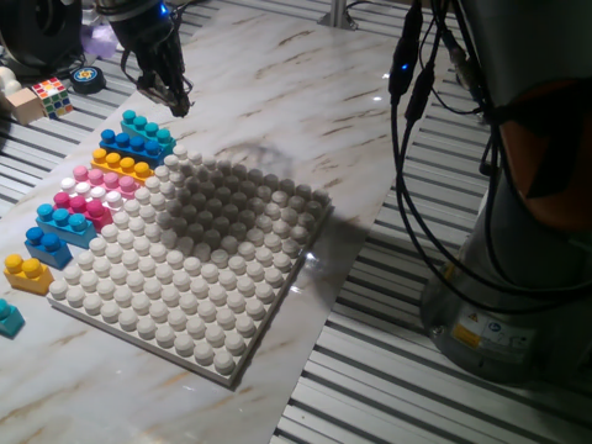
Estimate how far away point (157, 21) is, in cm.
70.6
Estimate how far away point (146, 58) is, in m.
0.729
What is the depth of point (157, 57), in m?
0.747
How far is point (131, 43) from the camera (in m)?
0.717
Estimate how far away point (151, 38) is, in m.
0.713
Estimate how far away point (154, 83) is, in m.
0.734
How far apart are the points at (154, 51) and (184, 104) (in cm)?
10.9
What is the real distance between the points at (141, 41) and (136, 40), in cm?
0.6
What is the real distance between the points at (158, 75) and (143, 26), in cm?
7.6
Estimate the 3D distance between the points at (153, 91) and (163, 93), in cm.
1.7
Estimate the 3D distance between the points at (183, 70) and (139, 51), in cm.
10.3
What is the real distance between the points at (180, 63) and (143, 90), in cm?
9.6
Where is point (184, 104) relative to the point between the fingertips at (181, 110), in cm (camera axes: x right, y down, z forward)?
0.4, -0.8, -0.3
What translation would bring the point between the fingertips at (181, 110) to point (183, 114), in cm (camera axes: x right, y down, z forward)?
0.3, 0.8, -1.1
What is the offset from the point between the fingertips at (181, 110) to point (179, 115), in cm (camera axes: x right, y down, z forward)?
-0.2, 1.0, -1.5
